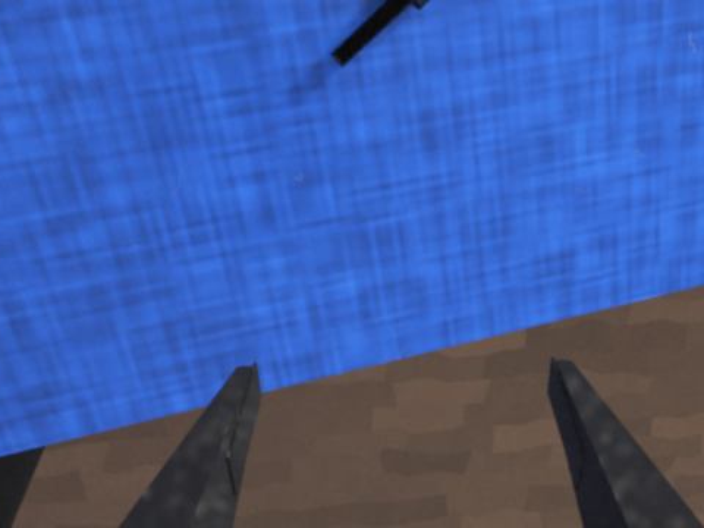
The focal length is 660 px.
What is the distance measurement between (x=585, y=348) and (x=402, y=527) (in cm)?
46.2

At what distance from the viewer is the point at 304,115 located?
278mm

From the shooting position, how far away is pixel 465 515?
1219 millimetres

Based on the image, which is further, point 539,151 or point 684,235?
point 684,235

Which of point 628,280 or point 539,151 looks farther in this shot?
point 628,280

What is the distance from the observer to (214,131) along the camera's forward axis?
27.5cm

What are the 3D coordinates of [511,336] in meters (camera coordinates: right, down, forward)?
(0.268, 0.122, 1.104)

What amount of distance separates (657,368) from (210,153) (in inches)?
44.22

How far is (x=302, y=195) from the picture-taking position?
29.0cm

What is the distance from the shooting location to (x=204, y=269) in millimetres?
294

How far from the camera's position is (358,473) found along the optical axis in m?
1.143

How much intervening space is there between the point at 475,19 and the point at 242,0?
9.6 cm

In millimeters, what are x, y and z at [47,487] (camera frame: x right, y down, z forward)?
(-462, 341, 1049)

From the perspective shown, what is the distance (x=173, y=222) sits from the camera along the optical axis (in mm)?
284

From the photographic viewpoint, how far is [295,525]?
1157mm

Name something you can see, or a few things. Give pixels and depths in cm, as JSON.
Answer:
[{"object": "bolt", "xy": [373, 28], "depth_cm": 26.1}]

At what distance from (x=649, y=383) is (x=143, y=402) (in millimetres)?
1103
